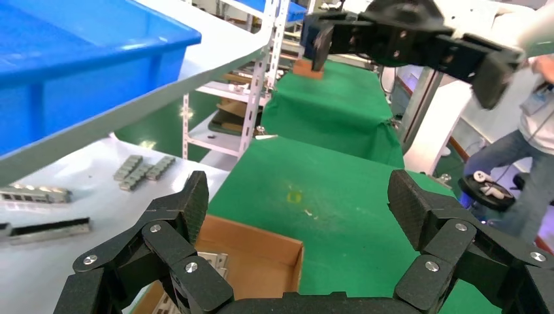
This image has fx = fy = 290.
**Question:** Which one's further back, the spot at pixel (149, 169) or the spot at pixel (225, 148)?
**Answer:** spot at pixel (225, 148)

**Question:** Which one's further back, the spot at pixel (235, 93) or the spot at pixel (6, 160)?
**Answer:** spot at pixel (235, 93)

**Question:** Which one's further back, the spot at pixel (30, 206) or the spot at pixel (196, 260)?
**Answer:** spot at pixel (30, 206)

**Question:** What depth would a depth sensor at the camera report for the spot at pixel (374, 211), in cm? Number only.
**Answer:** 65.2

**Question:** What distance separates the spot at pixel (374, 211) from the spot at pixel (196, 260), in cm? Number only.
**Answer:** 62.0

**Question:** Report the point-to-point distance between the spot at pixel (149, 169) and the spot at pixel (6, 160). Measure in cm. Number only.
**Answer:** 65.2

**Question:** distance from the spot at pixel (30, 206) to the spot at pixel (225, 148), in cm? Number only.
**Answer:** 103.2

